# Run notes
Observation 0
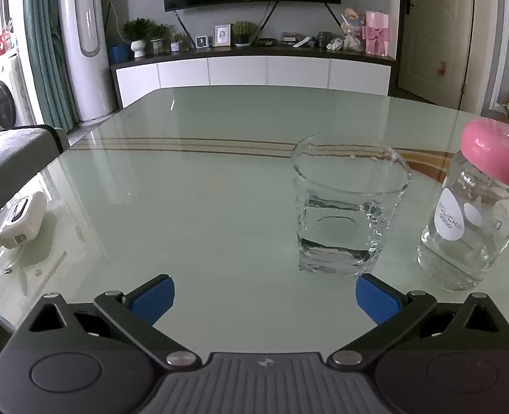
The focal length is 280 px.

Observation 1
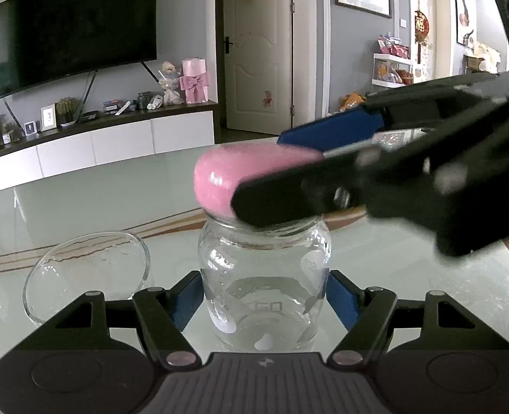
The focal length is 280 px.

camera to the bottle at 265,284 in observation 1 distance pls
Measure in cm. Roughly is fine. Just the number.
12
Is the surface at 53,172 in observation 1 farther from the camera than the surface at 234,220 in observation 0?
Yes.
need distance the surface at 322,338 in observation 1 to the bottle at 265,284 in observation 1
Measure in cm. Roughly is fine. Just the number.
10
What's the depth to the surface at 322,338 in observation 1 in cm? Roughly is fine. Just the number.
18
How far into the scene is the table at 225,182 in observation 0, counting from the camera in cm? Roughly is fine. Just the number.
39
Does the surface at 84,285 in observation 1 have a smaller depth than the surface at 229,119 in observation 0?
Yes.
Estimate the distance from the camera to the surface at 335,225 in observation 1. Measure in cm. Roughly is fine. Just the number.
33
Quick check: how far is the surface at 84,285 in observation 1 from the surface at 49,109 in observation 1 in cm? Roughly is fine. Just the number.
173
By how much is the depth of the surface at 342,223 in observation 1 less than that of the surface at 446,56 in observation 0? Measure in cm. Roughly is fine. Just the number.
145
